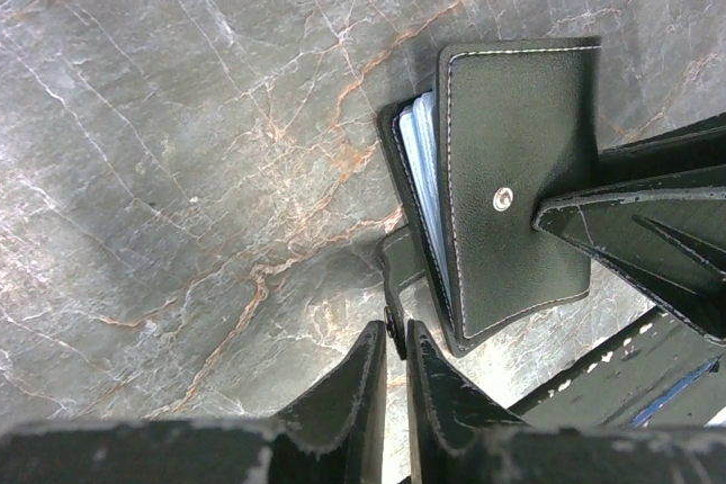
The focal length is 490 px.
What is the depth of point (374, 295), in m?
0.18
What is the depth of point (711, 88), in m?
0.25
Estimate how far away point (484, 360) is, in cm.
21.5
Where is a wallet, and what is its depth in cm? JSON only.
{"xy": [514, 87], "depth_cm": 15.9}
